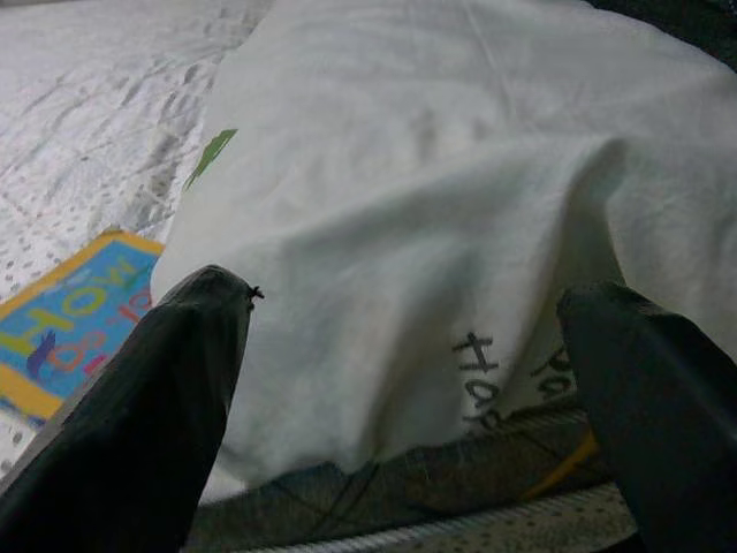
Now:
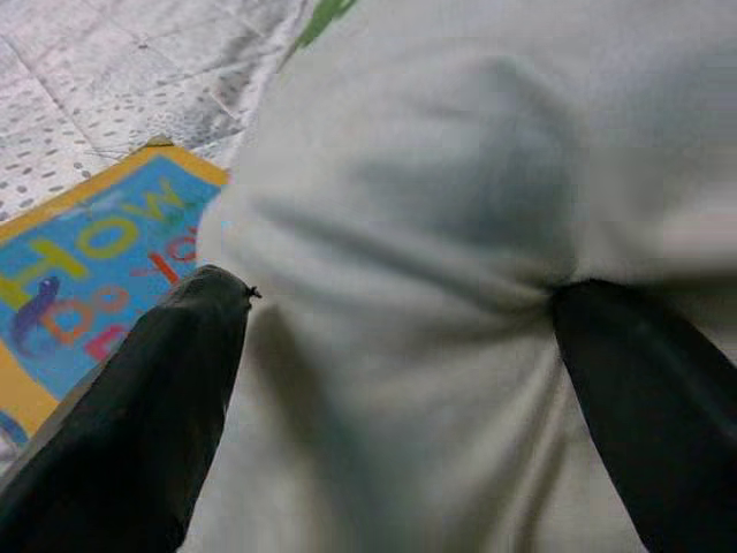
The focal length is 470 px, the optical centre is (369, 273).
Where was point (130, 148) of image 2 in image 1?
[89, 237]
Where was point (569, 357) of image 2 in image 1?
on the gripper
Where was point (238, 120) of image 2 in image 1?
[169, 207]
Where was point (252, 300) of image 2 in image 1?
on the gripper
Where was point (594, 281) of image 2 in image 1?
on the gripper
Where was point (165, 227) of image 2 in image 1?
[125, 288]
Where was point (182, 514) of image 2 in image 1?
on the gripper
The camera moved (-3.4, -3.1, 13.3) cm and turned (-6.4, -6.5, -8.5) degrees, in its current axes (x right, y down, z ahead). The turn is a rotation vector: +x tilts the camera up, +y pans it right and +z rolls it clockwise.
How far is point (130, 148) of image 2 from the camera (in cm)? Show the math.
In image 1: (89, 237)
Lens distortion: small
Corrected for the turn = (89, 237) rotated by (6.4, 6.5, 8.5) degrees = (164, 151)
Shift in x = 164 - 130 = 34 px
Pixels from centre = 164 - 369 = -205 px
Depth = (focal length · move right - pixels from centre · move ahead) / shift = (470 · (-3.4) - (-205) · 13.3) / 34 = (-1598 - (-2726.5)) / 34 = 1128.5 / 34 = 33.2 cm
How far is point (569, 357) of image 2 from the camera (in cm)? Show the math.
In image 1: it moves with the camera, so can't triangulate
Depth by eye ≈ 9.2 cm
